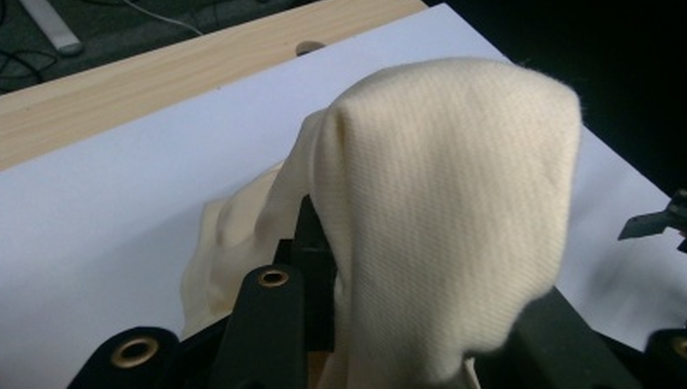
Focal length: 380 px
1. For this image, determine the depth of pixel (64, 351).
Depth: 250 millimeters.
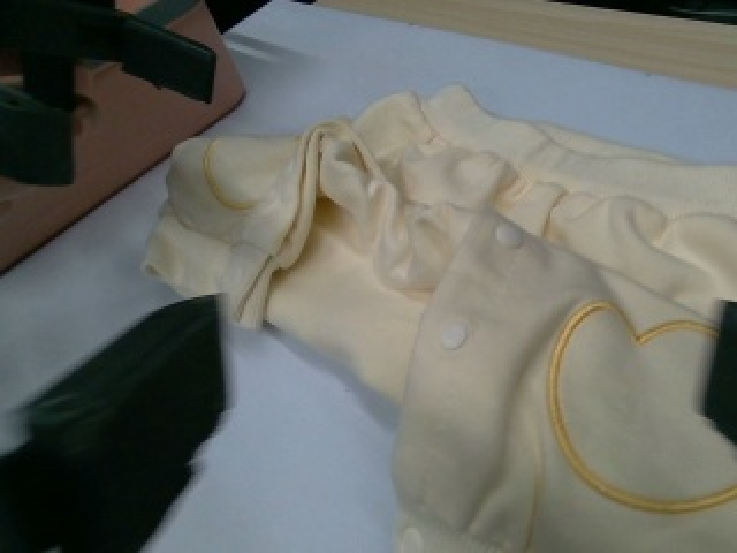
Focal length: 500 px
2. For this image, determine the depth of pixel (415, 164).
Depth: 242 millimeters.
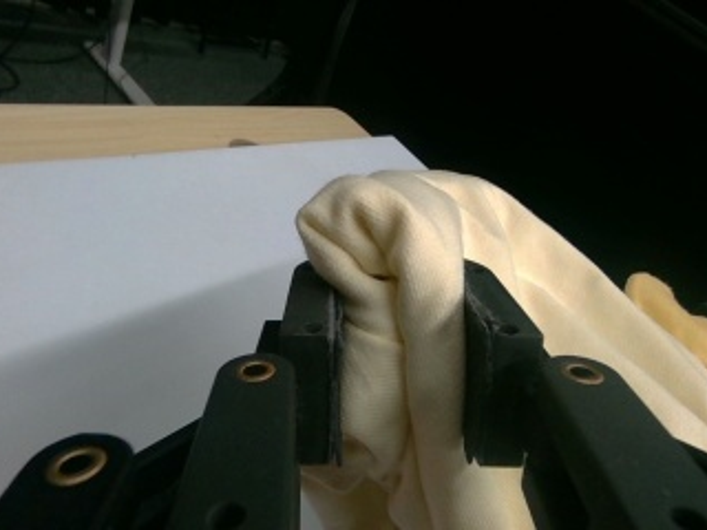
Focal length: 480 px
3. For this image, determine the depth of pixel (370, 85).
Depth: 1417 millimeters.
